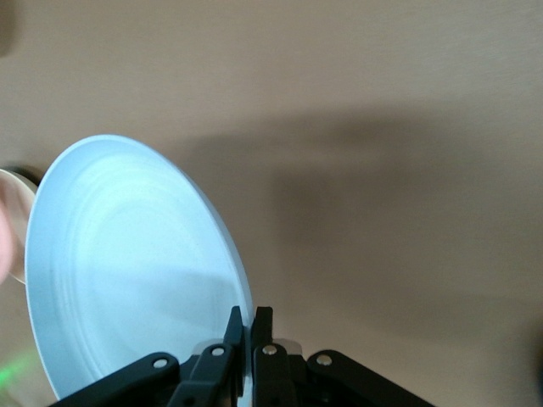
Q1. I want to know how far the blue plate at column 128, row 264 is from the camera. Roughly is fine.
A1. Approx. 22 centimetres

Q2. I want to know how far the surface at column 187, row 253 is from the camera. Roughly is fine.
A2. Approx. 20 centimetres

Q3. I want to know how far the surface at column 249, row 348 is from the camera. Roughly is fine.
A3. Approx. 14 centimetres

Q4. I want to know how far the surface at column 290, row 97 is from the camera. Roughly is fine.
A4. Approx. 30 centimetres

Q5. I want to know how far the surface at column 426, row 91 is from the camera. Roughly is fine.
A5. Approx. 25 centimetres

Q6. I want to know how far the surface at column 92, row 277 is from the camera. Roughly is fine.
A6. Approx. 23 centimetres

